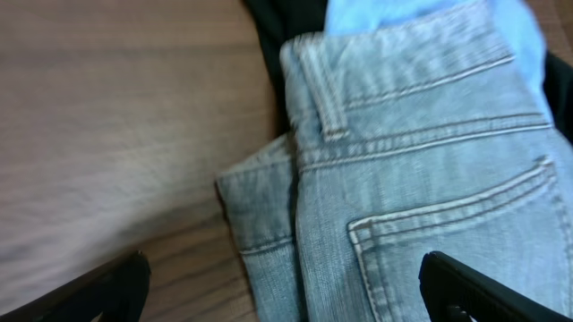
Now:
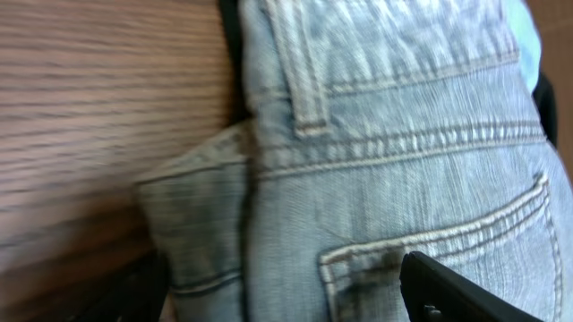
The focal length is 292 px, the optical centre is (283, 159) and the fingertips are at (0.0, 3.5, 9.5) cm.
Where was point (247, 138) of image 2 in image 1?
[290, 144]
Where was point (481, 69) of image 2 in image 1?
[473, 75]
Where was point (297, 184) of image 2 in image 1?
[328, 173]
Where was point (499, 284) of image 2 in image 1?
[500, 248]
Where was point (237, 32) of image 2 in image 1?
[279, 72]
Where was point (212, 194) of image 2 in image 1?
[269, 184]
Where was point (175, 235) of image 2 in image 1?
[244, 213]
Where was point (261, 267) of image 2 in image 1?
[306, 231]
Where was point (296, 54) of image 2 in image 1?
[320, 83]
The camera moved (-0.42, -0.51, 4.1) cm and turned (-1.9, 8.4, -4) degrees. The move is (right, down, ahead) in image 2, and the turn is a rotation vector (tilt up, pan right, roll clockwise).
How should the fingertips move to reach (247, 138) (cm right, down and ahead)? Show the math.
Match in image 1: (290, 144)
Lens distortion: small
With the camera's turn undone = (290, 144) rotated by (1.9, -8.4, 4) degrees = (248, 133)
Parallax in y = 133 − 138 = -5 px, too small to triangulate
Depth ≈ 10.0 cm
Right of the camera = (x − centre x) × depth ÷ focal length = (247 − 283) × 10.0 ÷ 292 = -1.2 cm
Down from the camera = (y − centre y) × depth ÷ focal length = (138 − 159) × 10.0 ÷ 292 = -0.7 cm
Offset = (right, down, depth) − fingertips = (-1.2, -0.7, 10.0) − (0.0, 3.5, 9.5) = (-1.2, -4.2, 0.5) cm
Between the fingers? no
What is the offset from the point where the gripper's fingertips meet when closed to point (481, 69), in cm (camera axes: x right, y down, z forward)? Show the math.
Match in image 1: (473, 75)
Lens distortion: small
With the camera's turn undone = (473, 75) rotated by (1.9, -8.4, 4) degrees = (424, 83)
Parallax in x = 424 − 481 = -57 px
Pixels from centre = 424 − 283 = 141 px
Depth = (focal length × move right − pixels from centre × move ahead) ÷ parallax = (292 × (-0.42) − 141 × 4.1) ÷ (-57) = (-122.64 − 578.1) ÷ (-57) = -700.74 ÷ (-57) = 12.3 cm
Right of the camera = (x − centre x) × depth ÷ focal length = (481 − 283) × 12.3 ÷ 292 = 8.3 cm
Down from the camera = (y − centre y) × depth ÷ focal length = (69 − 159) × 12.3 ÷ 292 = -3.8 cm
Offset = (right, down, depth) − fingertips = (8.3, -3.8, 12.3) − (0.0, 3.5, 9.5) = (8.3, -7.3, 2.8) cm
Between the fingers? no
